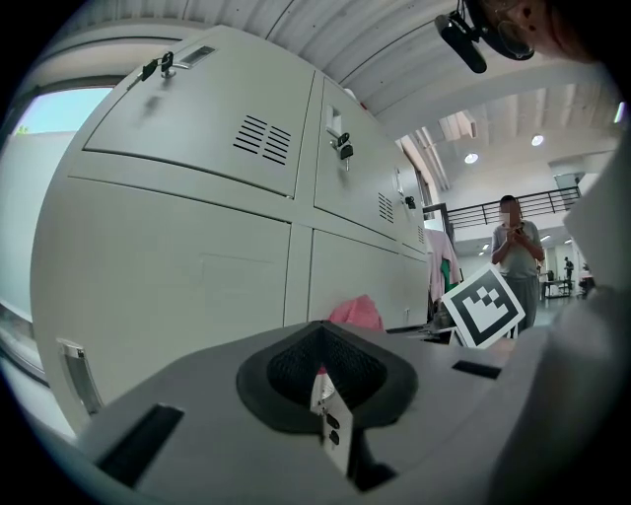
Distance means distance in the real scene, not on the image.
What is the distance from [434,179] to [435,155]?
114.6 centimetres

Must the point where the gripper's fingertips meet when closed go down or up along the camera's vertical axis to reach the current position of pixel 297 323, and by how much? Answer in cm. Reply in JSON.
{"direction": "down", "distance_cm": 2.9}

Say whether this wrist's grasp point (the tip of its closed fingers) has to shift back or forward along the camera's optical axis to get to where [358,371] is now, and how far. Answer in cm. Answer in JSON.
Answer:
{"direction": "back", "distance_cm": 4.2}

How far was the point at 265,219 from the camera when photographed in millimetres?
151

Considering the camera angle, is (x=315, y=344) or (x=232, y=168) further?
(x=232, y=168)

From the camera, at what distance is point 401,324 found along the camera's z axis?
336mm

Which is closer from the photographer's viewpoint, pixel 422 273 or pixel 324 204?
pixel 324 204

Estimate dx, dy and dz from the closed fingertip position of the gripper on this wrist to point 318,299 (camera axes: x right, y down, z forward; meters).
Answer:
(-0.006, 0.007, 0.073)

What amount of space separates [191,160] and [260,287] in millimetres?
145

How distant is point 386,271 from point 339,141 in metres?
0.27

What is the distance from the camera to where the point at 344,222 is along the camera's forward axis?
228 millimetres

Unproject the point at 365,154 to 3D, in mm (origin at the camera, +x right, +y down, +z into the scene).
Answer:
(112, -228, 305)

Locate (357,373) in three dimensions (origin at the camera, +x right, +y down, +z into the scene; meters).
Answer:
(0.022, 0.069, 0.069)

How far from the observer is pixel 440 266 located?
1.00 metres

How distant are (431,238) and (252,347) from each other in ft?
4.63

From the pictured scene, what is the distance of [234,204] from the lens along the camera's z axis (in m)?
0.13

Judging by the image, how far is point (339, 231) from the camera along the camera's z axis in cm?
21.9

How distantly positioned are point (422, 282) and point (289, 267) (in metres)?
0.53

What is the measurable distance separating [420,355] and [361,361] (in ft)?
0.10

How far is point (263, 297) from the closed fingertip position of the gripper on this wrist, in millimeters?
70

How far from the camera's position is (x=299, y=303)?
0.540 feet

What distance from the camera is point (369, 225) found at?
0.893ft

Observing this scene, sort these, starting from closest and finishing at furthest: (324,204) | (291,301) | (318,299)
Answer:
1. (291,301)
2. (318,299)
3. (324,204)

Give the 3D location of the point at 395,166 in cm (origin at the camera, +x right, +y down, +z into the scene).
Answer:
(26.5, -28.9, 43.0)

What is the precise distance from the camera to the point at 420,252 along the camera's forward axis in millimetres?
481

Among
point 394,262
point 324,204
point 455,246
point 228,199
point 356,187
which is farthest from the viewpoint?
point 455,246

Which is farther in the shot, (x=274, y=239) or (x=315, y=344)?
(x=274, y=239)
